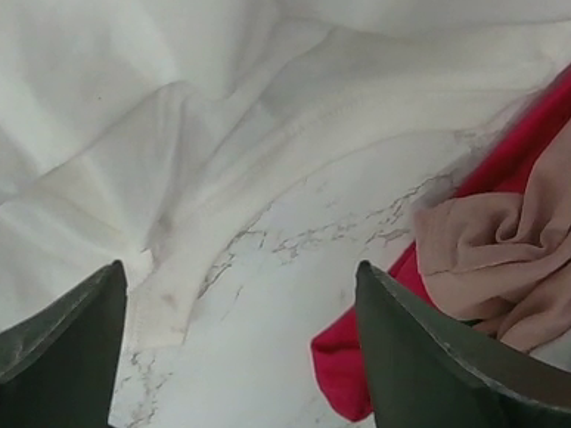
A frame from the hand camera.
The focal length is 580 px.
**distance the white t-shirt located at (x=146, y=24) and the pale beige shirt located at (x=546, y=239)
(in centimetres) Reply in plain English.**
Between the white t-shirt located at (x=146, y=24) and the pale beige shirt located at (x=546, y=239), the distance is 15.5 centimetres.

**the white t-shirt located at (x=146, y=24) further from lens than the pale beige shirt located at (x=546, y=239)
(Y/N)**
N

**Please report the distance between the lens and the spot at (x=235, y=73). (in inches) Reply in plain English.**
Looking through the camera, the spot at (x=235, y=73) is about 7.5 inches away.

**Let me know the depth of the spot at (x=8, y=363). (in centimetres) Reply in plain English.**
The estimated depth of the spot at (x=8, y=363) from the camera is 8.5 centimetres.

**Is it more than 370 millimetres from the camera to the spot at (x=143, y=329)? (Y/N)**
N

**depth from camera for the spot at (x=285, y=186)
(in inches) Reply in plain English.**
The distance from the camera to the spot at (x=285, y=186) is 8.9 inches.

